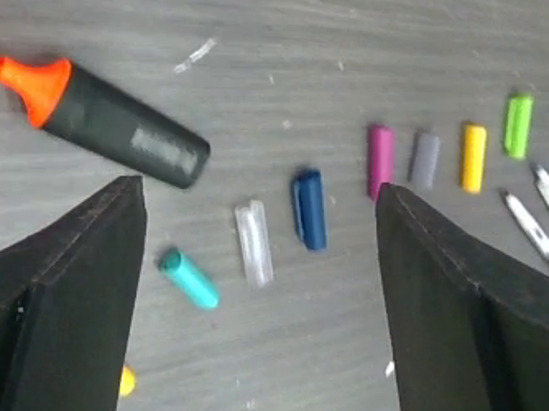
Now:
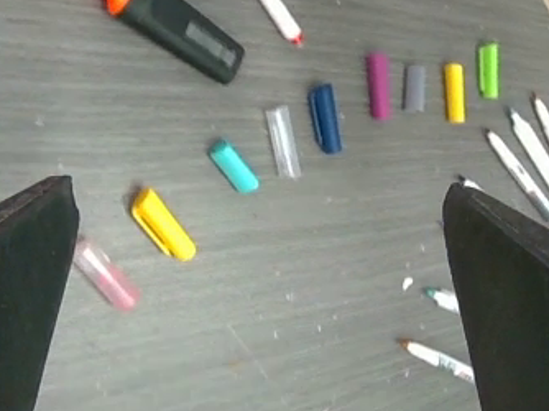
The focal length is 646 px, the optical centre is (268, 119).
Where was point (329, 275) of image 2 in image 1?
[300, 374]
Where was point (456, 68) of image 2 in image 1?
[478, 131]
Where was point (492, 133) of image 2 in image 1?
[511, 196]
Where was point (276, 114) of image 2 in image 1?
[248, 212]
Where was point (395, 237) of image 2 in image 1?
[382, 323]
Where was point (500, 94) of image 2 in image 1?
[527, 151]
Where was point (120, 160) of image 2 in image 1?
hidden
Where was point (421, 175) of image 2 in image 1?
hidden
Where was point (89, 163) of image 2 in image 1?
hidden
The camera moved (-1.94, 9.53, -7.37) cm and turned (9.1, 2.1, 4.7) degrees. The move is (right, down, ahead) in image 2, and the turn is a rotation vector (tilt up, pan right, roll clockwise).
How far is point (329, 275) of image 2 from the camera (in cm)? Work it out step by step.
Same point in image 1: (300, 374)
Lens distortion: small
Corrected for the turn = (300, 374) rotated by (-9.1, -2.1, -4.7) degrees = (305, 498)
Parallax in y = 498 − 275 = 223 px
Pixels from centre = 498 − 119 = 379 px
Depth = (focal length × move down − pixels from centre × move ahead) / parallax = (646 × 9.53 − 379 × (-7.37)) / 223 = (6156.38 − (-2793.23)) / 223 = 8949.61 / 223 = 40.1 cm
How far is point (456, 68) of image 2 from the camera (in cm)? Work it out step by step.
Same point in image 1: (478, 131)
Lens distortion: small
Corrected for the turn = (478, 131) rotated by (-9.1, -2.1, -4.7) degrees = (459, 218)
Parallax in y = 218 − 68 = 150 px
Pixels from centre = 218 − 119 = 99 px
Depth = (focal length × move down − pixels from centre × move ahead) / parallax = (646 × 9.53 − 99 × (-7.37)) / 150 = (6156.38 − (-729.63)) / 150 = 6886.01 / 150 = 45.9 cm
